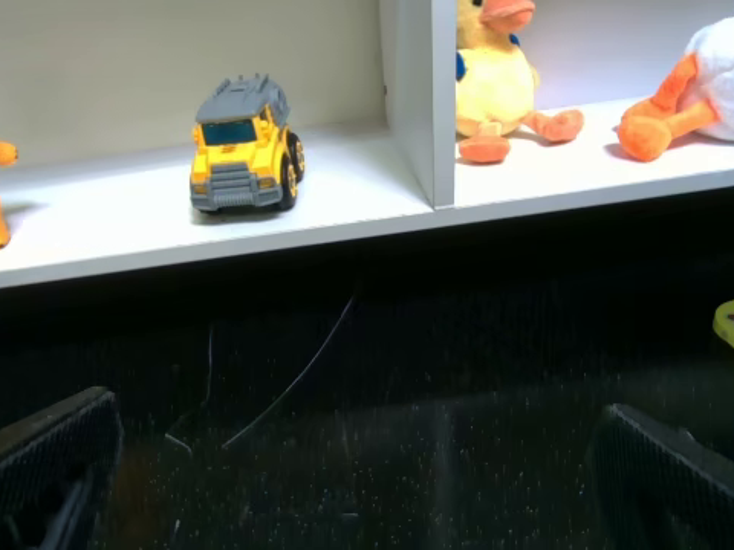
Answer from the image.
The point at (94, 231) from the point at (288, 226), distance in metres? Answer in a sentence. Measured in 3D, the distance from the point at (94, 231) to the point at (288, 226) is 0.131 meters.
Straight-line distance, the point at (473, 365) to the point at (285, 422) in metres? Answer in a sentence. Going straight from the point at (473, 365) to the point at (285, 422) covers 0.122 meters.
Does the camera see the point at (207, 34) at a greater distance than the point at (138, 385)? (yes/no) Yes.
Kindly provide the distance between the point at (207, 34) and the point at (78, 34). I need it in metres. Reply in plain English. Straight-line distance, the point at (207, 34) to the point at (78, 34): 0.105 meters.
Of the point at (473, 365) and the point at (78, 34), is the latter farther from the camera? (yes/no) Yes.
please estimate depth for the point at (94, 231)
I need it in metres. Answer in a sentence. Relative to the camera, the point at (94, 231) sits at a depth of 0.308 meters.
